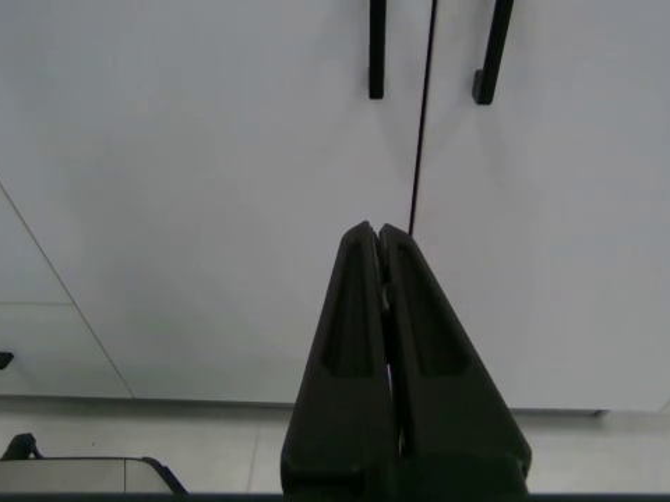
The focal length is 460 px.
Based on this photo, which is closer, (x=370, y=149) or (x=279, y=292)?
(x=370, y=149)

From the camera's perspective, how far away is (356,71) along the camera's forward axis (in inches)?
12.58

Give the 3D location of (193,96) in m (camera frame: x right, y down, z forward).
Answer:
(-0.104, -0.114, 0.343)

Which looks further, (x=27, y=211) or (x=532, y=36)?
(x=27, y=211)

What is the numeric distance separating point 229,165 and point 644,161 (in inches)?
12.98

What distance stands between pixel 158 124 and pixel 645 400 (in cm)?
65.8

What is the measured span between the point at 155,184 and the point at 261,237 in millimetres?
102

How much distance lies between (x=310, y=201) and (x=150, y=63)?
15.9 centimetres

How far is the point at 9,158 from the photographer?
0.397 meters

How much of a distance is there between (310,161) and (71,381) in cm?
50.3

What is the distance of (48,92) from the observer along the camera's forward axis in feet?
1.155

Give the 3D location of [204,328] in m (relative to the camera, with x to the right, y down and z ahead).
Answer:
(-0.149, 0.090, 0.531)

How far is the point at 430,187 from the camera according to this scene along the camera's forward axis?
1.238 ft

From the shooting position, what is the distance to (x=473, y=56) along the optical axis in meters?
0.306

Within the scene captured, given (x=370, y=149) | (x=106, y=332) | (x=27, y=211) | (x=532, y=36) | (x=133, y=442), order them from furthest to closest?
(x=133, y=442)
(x=106, y=332)
(x=27, y=211)
(x=370, y=149)
(x=532, y=36)

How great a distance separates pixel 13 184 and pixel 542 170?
0.457m

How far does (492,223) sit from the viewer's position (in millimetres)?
399

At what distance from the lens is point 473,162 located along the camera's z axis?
1.180 feet

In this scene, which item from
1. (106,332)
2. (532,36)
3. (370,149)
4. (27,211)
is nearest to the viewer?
(532,36)

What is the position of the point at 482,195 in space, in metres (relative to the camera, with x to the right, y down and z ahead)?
(0.124, -0.045, 0.379)

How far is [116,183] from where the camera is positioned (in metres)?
0.403

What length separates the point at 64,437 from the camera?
71.8 centimetres
